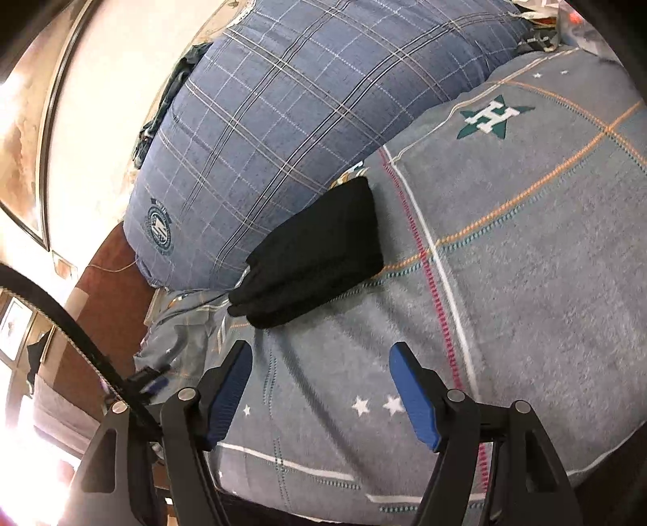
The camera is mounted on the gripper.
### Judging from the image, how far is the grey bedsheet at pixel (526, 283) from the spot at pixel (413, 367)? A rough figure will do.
~0.11 m

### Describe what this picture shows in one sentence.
A gripper with two dark jaws reaches over a bed where a folded black cloth lies on a grey patterned sheet beside a blue plaid pillow.

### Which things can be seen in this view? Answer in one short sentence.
In view are a blue plaid pillow, a folded black cloth, a grey bedsheet with stars and stripes, a framed item on the wall and the gripper's jaws.

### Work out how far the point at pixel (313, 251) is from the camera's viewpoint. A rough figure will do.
~0.24 m

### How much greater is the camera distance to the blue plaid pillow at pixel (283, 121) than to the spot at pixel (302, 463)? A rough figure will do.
~0.20 m

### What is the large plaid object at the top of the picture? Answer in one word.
Pillow

